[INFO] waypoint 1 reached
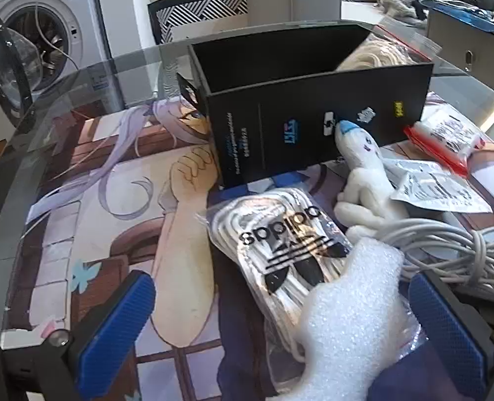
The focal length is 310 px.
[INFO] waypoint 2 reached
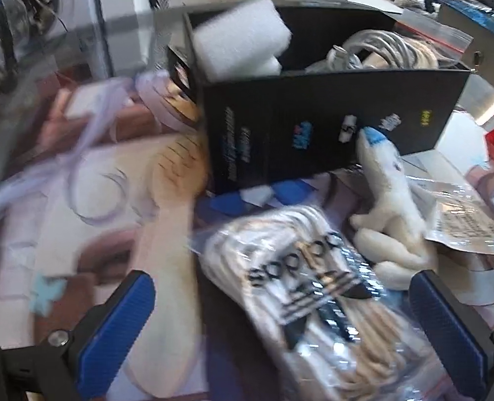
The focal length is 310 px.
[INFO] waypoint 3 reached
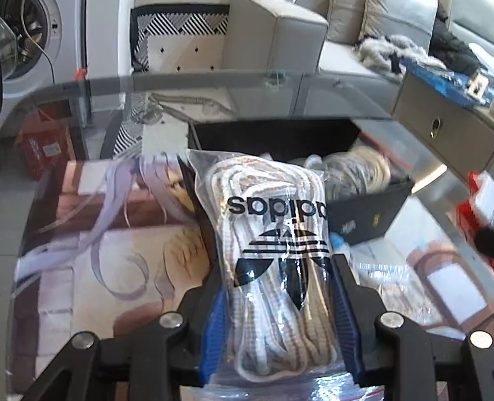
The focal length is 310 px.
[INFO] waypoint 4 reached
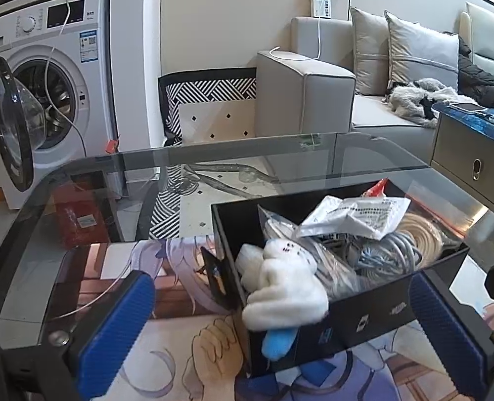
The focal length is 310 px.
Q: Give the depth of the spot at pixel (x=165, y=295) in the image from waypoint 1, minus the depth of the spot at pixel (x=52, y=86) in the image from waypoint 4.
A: -73.8 cm
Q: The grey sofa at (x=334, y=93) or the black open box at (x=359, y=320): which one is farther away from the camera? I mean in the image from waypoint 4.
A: the grey sofa
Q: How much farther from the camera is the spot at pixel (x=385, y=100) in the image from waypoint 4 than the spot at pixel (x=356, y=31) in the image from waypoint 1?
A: 99.2 cm
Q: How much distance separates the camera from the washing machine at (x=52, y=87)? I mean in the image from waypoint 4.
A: approximately 90.5 cm
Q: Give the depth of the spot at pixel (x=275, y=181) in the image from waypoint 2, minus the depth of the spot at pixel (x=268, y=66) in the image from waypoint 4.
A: -107.2 cm
